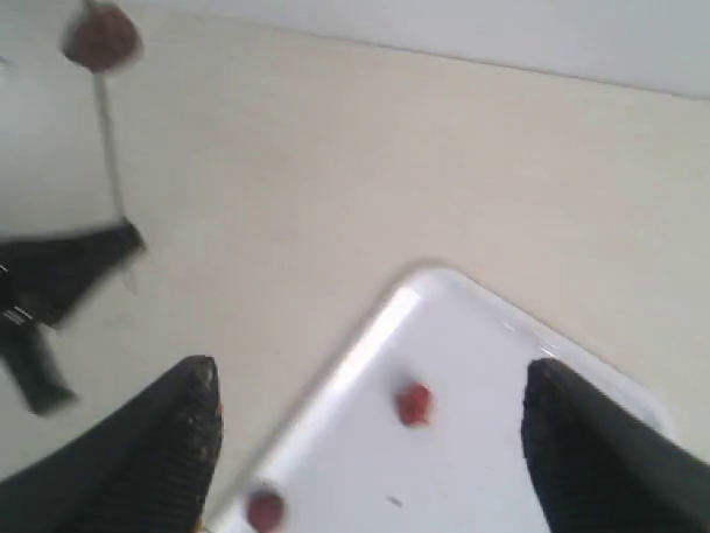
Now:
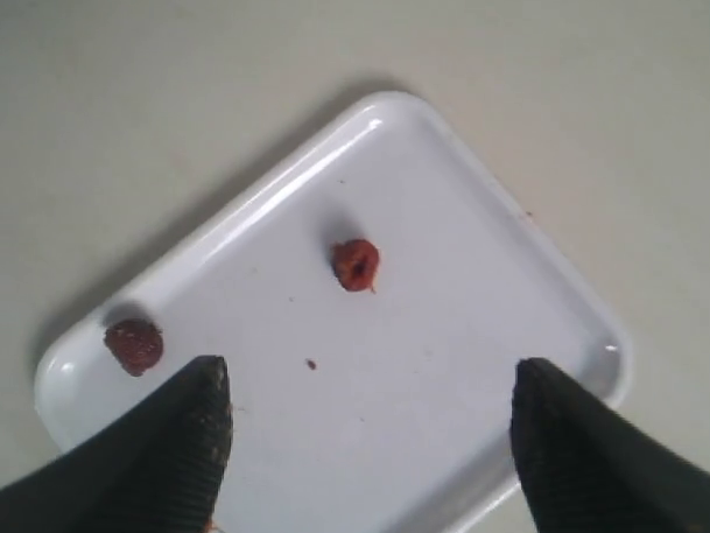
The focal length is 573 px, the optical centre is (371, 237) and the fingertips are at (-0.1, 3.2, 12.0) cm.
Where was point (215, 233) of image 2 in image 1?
[315, 409]
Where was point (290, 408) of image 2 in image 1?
out of view
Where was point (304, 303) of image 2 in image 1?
[382, 448]
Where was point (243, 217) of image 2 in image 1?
[332, 391]
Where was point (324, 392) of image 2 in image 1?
[405, 524]
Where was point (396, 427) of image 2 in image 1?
out of view
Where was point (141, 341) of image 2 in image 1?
[268, 509]
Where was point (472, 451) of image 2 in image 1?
out of view
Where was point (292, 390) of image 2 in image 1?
[383, 529]
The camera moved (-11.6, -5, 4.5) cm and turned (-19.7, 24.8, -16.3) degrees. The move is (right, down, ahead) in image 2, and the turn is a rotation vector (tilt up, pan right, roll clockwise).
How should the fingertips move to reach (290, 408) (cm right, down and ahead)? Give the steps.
In image 1: out of view, so can't triangulate
Depth by eye ~ 29.8 cm
Right of the camera = (x - centre x) * depth / focal length = (290 - 371) * 29.8 / 573 = -4.2 cm
Down from the camera = (y - centre y) * depth / focal length = (408 - 237) * 29.8 / 573 = 8.9 cm
From the fingertips = (right, down, depth) - fingertips = (-4.2, 8.9, 29.8) - (-0.1, 3.2, 12.0) = (-4.1, 5.7, 17.8) cm
Would the fingertips close on that exact spot? no
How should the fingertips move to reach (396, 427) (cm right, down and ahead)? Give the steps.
In image 1: out of view, so can't triangulate
Depth by eye ~ 29.1 cm
Right of the camera = (x - centre x) * depth / focal length = (396 - 371) * 29.1 / 573 = 1.3 cm
Down from the camera = (y - centre y) * depth / focal length = (427 - 237) * 29.1 / 573 = 9.6 cm
From the fingertips = (right, down, depth) - fingertips = (1.3, 9.6, 29.1) - (-0.1, 3.2, 12.0) = (1.4, 6.4, 17.1) cm
Would the fingertips close on that exact spot? no
